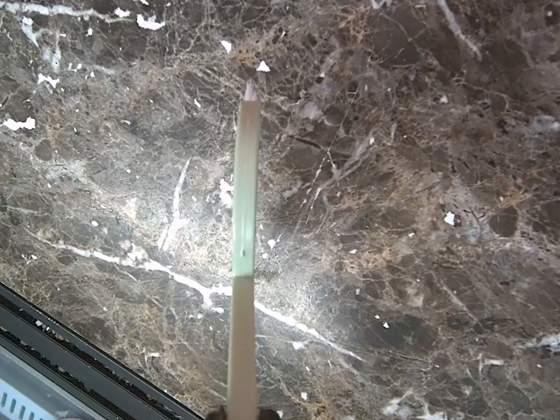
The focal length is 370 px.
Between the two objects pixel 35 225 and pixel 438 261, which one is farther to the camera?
pixel 35 225

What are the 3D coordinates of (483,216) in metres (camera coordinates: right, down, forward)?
(0.122, 0.004, 0.242)

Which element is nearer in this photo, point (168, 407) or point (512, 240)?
point (512, 240)

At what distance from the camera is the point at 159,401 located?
30.3cm

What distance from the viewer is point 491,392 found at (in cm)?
26.0

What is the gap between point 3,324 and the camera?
0.32 meters

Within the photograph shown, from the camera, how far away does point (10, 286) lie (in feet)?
1.00

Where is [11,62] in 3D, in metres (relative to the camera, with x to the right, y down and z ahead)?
(-0.212, -0.108, 0.268)

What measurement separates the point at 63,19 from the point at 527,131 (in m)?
0.31

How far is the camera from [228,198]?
26.3 centimetres

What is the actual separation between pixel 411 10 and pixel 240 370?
0.713ft

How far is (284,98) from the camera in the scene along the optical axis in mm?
246

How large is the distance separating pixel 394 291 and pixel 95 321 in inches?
9.59

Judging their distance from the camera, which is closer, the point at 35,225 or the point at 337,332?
the point at 337,332

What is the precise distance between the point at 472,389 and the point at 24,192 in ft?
1.21

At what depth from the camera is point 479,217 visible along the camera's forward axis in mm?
242

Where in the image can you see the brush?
(243, 223)

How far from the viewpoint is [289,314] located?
0.891 ft
